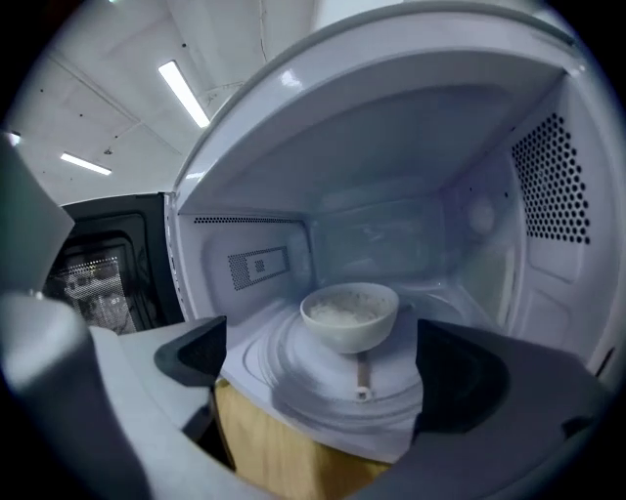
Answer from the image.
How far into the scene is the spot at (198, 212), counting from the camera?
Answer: roughly 14.3 cm
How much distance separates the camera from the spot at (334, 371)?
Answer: roughly 11.5 cm
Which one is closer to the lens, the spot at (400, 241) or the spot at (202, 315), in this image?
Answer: the spot at (202, 315)
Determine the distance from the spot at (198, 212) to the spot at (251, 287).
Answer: roughly 13.5 cm
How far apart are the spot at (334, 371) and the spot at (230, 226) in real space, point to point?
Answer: roughly 21.6 cm
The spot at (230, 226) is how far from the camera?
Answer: roughly 19.1 cm
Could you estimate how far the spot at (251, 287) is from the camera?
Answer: roughly 22.0 cm
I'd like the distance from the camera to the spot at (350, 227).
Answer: roughly 32.7 cm
